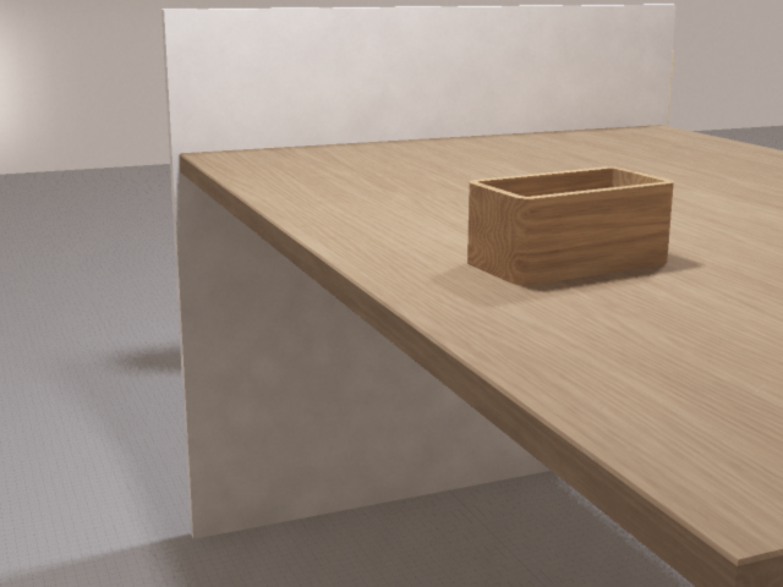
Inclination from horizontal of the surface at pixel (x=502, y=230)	90 degrees
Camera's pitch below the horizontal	17 degrees
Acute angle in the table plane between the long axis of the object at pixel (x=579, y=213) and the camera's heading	62 degrees
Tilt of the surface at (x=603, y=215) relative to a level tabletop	90 degrees
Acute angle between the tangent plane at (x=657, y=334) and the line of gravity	90 degrees
